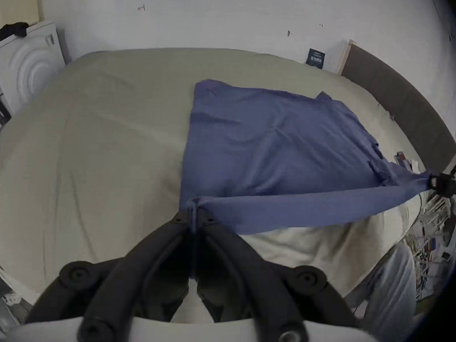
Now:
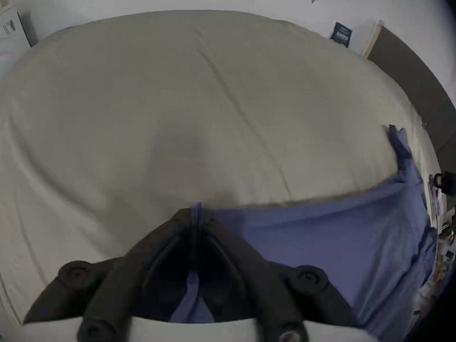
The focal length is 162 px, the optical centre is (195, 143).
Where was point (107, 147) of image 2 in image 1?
[174, 109]
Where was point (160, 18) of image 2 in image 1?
[179, 54]
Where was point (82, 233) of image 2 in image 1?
[166, 136]
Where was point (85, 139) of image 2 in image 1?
[161, 107]
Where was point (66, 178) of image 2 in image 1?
[153, 119]
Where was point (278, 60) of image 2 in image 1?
[254, 80]
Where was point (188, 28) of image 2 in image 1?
[201, 62]
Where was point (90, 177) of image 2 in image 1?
[168, 118]
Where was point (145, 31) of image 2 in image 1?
[173, 62]
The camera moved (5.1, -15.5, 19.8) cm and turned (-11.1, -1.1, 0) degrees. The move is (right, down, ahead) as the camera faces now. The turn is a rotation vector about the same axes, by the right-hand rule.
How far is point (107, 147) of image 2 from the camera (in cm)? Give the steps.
In image 1: (174, 109)
Lens distortion: too large to triangulate
Estimated depth ≈ 15.6 cm
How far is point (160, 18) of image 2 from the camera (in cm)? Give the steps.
In image 1: (179, 54)
Lens distortion: too large to triangulate
Estimated depth ≈ 43.2 cm
